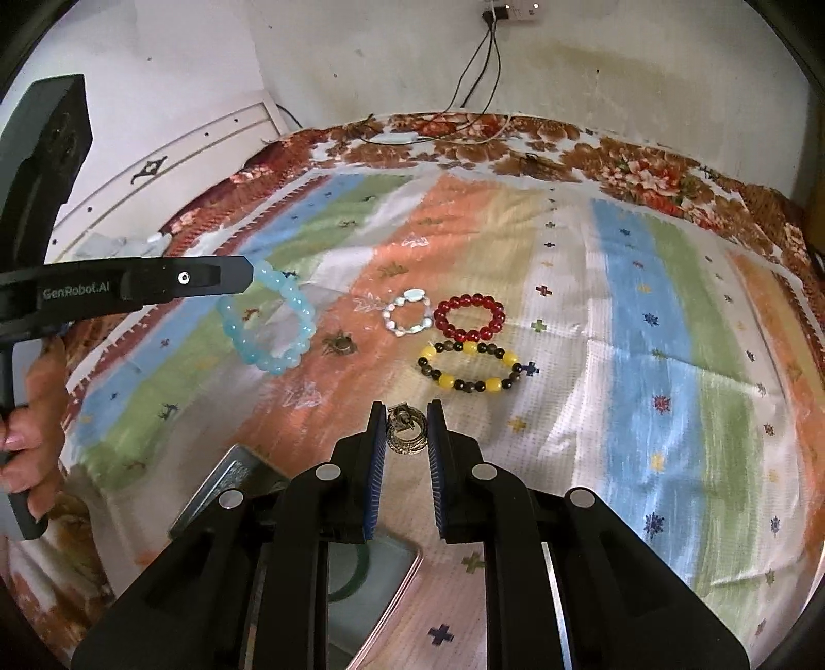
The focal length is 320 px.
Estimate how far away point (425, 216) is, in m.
0.50
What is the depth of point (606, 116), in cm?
62.9
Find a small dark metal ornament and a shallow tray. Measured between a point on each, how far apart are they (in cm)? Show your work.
Small dark metal ornament: at (408, 432), depth ≈ 11.8 cm
Shallow tray: at (397, 576), depth ≈ 12.7 cm
Gap across the image ≈ 8.4 cm
Depth gap = 12.7 - 11.8 = 0.9 cm
Straight-line distance = √(gap across the image² + depth gap²) = √(8.4² + 0.9²) = 8.4 cm
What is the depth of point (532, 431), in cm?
23.6
